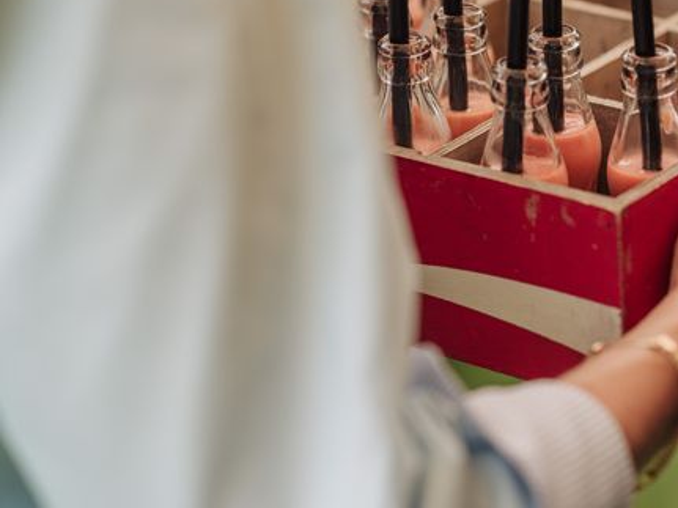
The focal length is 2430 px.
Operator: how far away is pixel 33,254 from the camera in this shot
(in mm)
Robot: Roughly 1119 mm.
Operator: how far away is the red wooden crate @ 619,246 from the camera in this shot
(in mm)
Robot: Roughly 1376 mm.
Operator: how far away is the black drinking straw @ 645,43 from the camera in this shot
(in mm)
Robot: Roughly 1454 mm.
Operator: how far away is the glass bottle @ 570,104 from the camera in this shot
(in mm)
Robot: Roughly 1502 mm.
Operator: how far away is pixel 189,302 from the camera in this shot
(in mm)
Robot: Roughly 1113 mm.
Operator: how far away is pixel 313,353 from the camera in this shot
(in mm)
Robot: Roughly 1137 mm.
